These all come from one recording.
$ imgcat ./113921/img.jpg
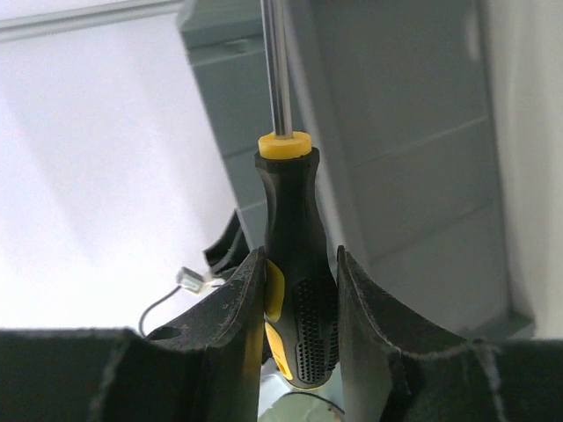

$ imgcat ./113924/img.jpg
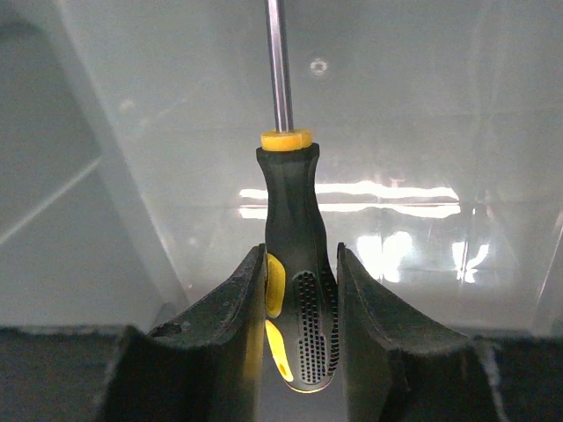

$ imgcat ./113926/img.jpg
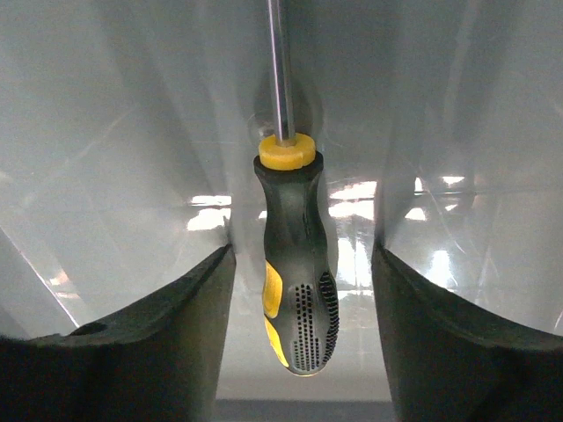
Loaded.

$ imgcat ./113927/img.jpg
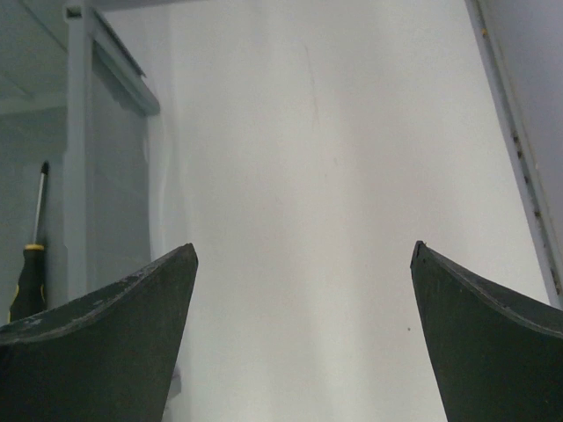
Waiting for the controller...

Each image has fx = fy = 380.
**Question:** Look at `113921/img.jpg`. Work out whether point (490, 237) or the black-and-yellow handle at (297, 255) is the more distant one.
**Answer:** Farther: point (490, 237)

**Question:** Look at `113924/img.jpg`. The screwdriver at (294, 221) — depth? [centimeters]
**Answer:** 12.3 cm.

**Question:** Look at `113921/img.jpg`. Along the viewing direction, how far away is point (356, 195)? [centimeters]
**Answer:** 23.9 cm.

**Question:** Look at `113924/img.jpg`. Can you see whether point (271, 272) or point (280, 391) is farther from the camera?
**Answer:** Looks like point (280, 391).

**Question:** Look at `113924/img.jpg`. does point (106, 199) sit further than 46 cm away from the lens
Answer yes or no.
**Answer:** No.

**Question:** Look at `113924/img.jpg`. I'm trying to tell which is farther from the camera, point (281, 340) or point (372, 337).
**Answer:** I think point (281, 340).

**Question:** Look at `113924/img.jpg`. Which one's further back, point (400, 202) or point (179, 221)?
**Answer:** I think point (179, 221).

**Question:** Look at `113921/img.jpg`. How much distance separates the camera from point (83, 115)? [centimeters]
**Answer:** Approximately 82.6 cm.

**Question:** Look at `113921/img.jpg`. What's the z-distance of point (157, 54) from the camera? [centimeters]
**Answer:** It's 85.2 cm away.

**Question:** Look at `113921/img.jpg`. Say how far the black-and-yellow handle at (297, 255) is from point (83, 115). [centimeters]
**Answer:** Straight line: 84.6 cm.

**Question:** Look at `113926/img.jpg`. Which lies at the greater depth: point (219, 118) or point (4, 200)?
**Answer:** It's point (4, 200).

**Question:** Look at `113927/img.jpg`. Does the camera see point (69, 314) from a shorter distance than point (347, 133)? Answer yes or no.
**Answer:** Yes.

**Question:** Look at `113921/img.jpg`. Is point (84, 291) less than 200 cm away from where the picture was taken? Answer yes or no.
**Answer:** Yes.

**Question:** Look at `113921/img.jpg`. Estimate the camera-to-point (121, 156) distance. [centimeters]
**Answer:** 87.1 cm.

